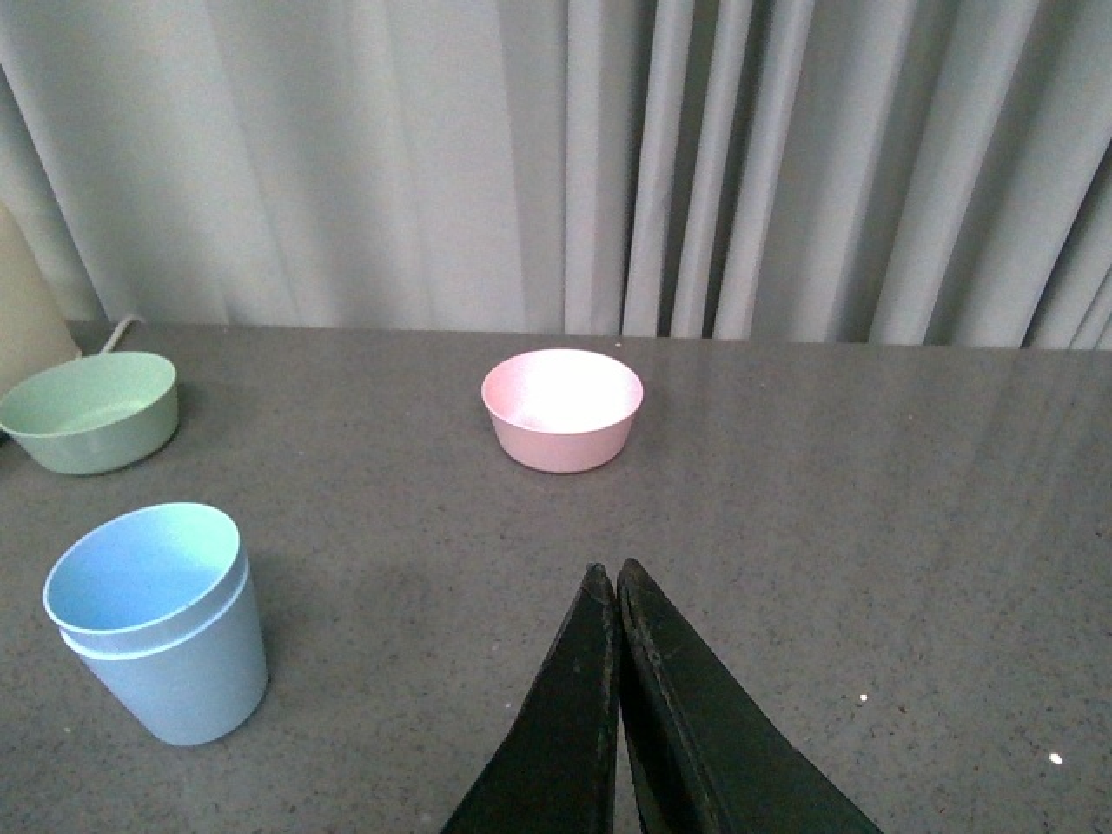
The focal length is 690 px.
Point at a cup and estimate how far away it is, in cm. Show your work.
Pixel: (148, 598)
Endpoints: (116, 518), (224, 734)
Size in pixels = sqrt((224 - 116)^2 + (734 - 518)^2) = 241 px
True size: about 11.3 cm
Distance = focal length * true size / size in pixels = 690 * 11.3 / 241 = 32.4 cm
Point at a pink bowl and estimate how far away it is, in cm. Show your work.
Pixel: (562, 407)
Endpoints: (489, 410), (636, 410)
Size in pixels = 636 - 489 = 147 px
True size: about 11.0 cm
Distance = focal length * true size / size in pixels = 690 * 11.0 / 147 = 51.6 cm
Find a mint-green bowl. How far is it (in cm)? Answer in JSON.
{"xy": [106, 398], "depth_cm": 56.6}
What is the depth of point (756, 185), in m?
0.586
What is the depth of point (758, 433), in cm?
54.6
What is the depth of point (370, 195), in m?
0.635
